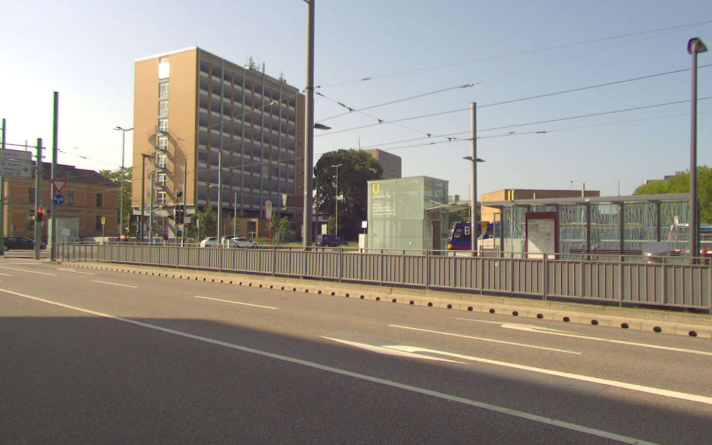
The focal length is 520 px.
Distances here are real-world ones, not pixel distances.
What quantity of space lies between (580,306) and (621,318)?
79 centimetres

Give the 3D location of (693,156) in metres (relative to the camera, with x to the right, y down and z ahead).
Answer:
(5.90, -1.12, 9.15)

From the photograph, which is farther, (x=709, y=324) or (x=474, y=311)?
(x=474, y=311)

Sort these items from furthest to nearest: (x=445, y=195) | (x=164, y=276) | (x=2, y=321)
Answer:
(x=445, y=195) > (x=164, y=276) > (x=2, y=321)

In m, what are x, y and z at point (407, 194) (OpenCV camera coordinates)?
(2.61, -1.38, 26.38)

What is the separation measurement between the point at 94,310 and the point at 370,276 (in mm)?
6519

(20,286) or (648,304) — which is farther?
(20,286)

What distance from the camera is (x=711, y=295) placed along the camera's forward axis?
882cm

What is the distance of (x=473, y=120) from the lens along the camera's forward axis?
23.5 metres

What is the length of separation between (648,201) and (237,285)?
14.9 m

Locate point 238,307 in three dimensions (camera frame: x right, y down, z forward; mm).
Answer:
(-2465, 1730, 11012)

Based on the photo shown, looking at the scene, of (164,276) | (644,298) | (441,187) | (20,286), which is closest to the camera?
(644,298)

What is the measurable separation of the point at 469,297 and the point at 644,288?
3464 mm

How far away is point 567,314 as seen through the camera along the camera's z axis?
9786 millimetres

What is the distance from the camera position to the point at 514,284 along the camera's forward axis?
11.0 meters

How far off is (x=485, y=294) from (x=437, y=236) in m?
16.1

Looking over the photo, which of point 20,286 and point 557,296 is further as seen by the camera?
point 20,286

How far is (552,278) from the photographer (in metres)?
10.6

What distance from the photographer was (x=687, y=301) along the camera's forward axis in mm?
9028

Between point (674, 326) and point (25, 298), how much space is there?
1278cm

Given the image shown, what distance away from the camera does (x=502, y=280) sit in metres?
11.3

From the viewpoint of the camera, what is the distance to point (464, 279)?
1187 cm

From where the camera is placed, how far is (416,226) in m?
26.0
